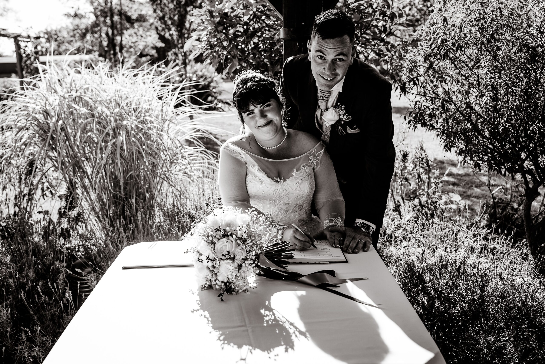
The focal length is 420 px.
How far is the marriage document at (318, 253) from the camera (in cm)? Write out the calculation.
Opposite edges: (286, 260), (347, 260)
Physical size ≈ 28.1 cm
Size in the image = 347 − 286 = 61 px
Distance = focal length × physical size / size in the image = 420 × 28.1 / 61 = 193.5 cm
